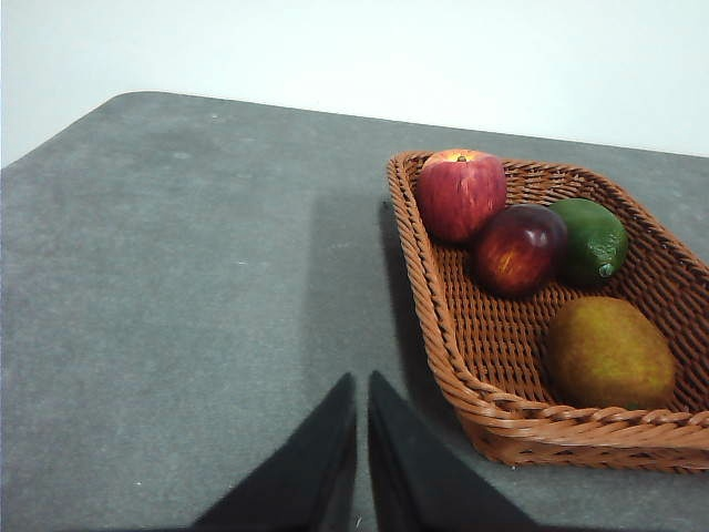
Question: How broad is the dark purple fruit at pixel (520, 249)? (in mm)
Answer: 68 millimetres or so.

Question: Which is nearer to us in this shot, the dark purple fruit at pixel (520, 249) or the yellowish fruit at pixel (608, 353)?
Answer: The yellowish fruit sits closer.

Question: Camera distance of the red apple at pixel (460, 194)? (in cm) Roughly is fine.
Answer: It's 37 centimetres away.

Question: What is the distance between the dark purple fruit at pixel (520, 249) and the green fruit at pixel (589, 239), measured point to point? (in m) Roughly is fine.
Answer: My estimate is 0.06 metres.

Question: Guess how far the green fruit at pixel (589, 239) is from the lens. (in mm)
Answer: Close to 351 millimetres.

